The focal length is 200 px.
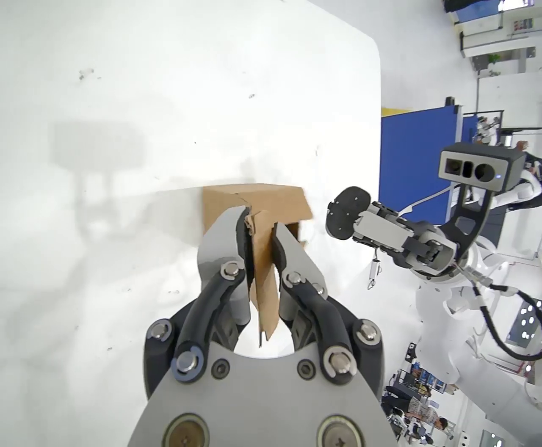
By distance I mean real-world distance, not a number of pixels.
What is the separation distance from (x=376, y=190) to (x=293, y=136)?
381 millimetres

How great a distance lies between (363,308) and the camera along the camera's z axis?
9.202ft

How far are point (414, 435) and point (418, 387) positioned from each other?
132.7cm

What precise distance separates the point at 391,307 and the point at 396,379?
352.2 cm

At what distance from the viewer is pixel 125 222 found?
7.35 inches

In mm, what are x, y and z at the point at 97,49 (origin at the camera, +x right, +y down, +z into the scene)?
(-136, -147, 150)

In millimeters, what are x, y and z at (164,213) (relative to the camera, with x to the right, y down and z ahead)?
(-103, -16, 210)

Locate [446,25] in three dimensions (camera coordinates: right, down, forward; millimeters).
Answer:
(3426, -3821, 3251)

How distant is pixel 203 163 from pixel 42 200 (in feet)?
0.47

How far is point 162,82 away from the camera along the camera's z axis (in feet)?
0.62

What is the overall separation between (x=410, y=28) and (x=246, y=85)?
3556mm

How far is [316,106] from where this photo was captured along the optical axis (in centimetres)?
34.5

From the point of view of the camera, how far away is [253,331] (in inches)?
13.02

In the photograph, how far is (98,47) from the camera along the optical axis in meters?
0.15

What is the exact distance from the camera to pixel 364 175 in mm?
512

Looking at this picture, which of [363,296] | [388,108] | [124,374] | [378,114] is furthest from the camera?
[363,296]

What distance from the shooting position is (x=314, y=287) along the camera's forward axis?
0.09 m

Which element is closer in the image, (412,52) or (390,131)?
(390,131)

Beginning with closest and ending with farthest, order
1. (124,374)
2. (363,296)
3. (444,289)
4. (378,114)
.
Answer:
(124,374) → (444,289) → (378,114) → (363,296)

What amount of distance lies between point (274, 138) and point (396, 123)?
2.719 feet

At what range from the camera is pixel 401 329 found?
4.56 metres

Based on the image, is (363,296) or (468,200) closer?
(468,200)

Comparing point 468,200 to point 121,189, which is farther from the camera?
point 468,200
